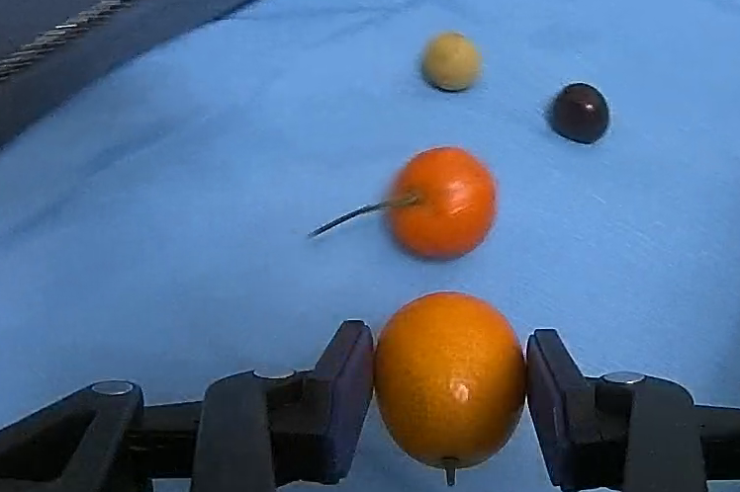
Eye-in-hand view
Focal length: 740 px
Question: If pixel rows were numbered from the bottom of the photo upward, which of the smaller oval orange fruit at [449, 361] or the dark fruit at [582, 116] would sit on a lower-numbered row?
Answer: the smaller oval orange fruit

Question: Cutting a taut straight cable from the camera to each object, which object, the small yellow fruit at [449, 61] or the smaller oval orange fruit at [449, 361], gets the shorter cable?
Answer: the smaller oval orange fruit

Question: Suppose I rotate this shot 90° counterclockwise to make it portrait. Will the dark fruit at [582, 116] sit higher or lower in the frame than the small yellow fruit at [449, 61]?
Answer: higher

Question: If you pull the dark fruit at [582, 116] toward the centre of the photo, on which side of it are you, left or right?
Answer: left

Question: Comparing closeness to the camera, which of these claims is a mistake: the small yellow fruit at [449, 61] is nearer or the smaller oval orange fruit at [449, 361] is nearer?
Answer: the small yellow fruit is nearer

